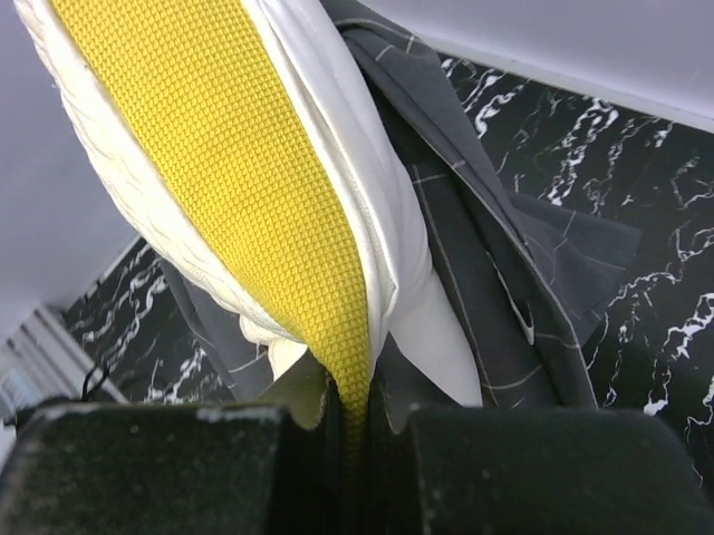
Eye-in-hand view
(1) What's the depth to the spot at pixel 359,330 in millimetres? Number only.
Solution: 93
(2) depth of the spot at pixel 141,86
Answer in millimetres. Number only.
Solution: 103
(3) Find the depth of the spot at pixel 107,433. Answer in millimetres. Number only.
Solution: 34
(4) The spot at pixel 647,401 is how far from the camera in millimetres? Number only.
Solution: 439
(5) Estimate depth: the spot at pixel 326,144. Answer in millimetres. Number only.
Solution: 102
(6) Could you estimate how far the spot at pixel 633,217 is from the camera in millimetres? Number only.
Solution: 515
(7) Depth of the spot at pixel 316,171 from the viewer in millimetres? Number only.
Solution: 100
